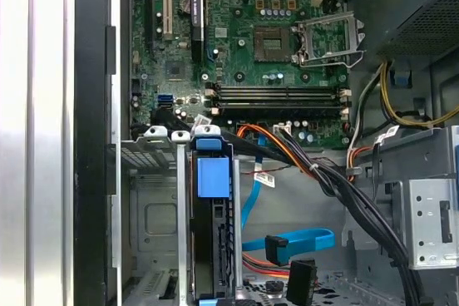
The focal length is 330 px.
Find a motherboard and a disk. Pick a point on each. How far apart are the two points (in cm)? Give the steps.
Motherboard: at (282, 59), depth ≈ 36.9 cm
Disk: at (214, 243), depth ≈ 22.1 cm
Difference across the image ≈ 19.7 cm
Depth difference = 36.9 - 22.1 = 14.8 cm
Total distance = √(difference across the image² + depth difference²) = √(19.7² + 14.8²) = 24.6 cm
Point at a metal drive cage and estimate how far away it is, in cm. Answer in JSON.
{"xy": [149, 233], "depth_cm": 36.5}
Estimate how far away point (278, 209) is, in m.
0.380
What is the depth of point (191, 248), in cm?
22.0
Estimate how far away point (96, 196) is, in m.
0.196
